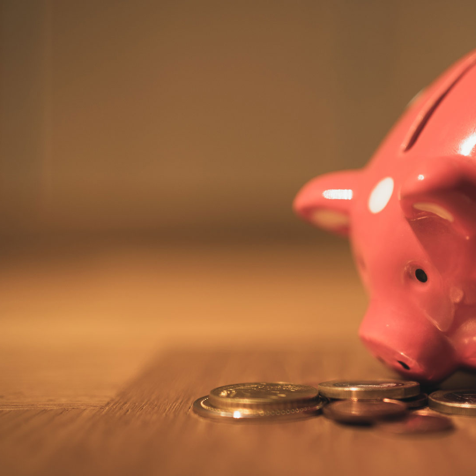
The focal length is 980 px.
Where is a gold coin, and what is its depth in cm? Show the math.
Location: (255, 414)
Edge pixels: (195, 412), (320, 410)
Size in the image = √((320 − 195)² + (412 − 410)²) = 125 px
Physical size ≈ 2.4 cm
Depth = focal length × physical size ÷ size in the image = 980 × 2.4 ÷ 125 = 18.8 cm
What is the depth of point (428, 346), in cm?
20.0
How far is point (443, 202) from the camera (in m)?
0.184
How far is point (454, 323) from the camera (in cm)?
20.0
